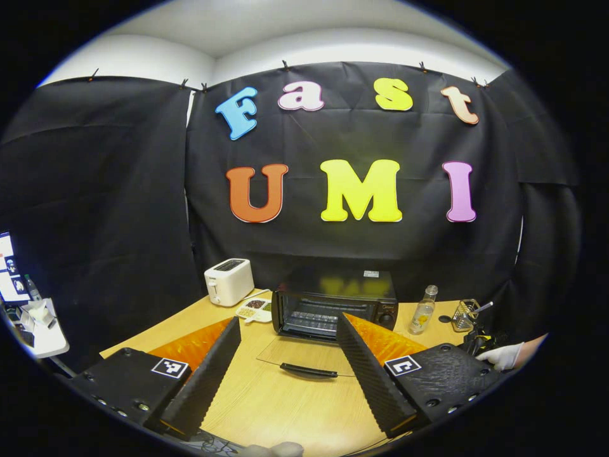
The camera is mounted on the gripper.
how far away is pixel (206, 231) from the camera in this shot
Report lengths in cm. 93.3 centimetres
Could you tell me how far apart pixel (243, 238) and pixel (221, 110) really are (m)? 0.786 metres
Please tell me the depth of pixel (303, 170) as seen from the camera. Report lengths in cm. 81.0 centimetres
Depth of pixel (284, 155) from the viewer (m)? 0.821 metres
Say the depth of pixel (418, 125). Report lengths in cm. 66.6 centimetres
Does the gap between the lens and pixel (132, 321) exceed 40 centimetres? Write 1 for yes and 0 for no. 1
